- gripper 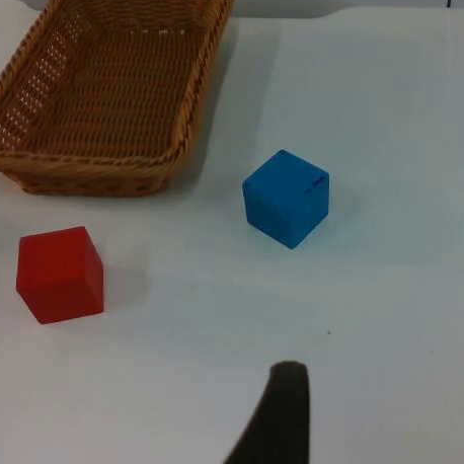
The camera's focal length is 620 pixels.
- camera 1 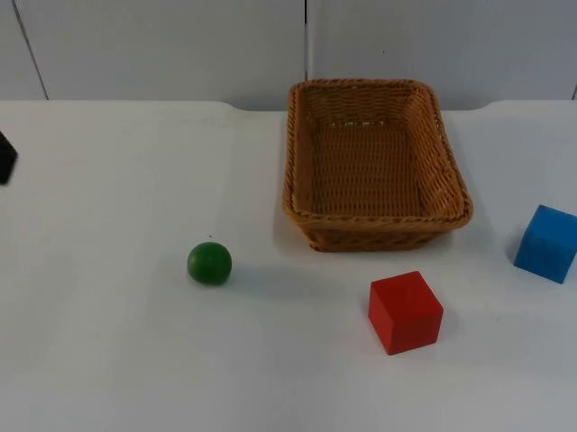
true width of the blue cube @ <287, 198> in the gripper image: 0.071 metres.
